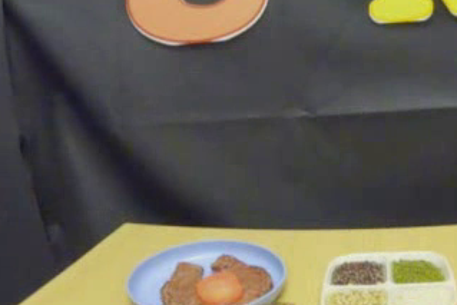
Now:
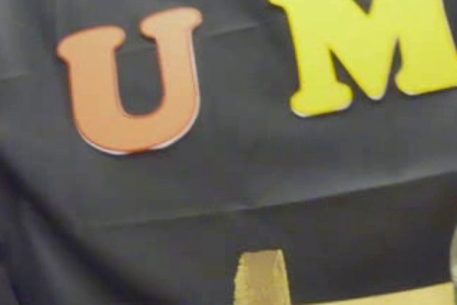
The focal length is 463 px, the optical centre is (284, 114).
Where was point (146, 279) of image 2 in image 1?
[186, 185]
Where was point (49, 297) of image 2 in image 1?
[74, 201]
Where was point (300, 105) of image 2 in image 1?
[378, 11]
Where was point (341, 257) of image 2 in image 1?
[401, 178]
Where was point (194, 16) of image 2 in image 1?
out of view
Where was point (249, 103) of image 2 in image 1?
[323, 4]
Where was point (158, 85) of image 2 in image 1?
out of view
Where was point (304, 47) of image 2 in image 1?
out of view
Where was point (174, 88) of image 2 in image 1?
out of view
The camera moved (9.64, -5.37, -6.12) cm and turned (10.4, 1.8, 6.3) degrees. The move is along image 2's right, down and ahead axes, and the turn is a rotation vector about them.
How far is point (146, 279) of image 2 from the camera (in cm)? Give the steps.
Match in image 1: (186, 185)
Lens distortion: too large to triangulate
Estimated depth ≈ 85.1 cm
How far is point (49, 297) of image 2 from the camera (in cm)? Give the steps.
Match in image 1: (74, 201)
Lens distortion: too large to triangulate
Estimated depth ≈ 85.4 cm
